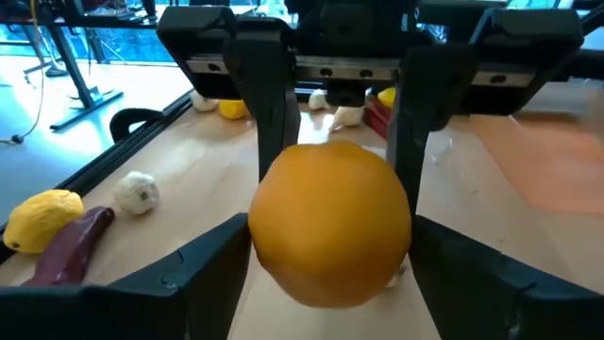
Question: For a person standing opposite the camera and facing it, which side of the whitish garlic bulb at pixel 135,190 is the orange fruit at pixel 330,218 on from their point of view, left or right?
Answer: left

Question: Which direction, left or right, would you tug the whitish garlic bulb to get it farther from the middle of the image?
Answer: left

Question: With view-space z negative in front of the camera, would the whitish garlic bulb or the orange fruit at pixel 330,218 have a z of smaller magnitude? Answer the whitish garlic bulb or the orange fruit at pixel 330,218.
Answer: the orange fruit

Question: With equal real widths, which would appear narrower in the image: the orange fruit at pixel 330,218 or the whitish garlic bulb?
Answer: the whitish garlic bulb

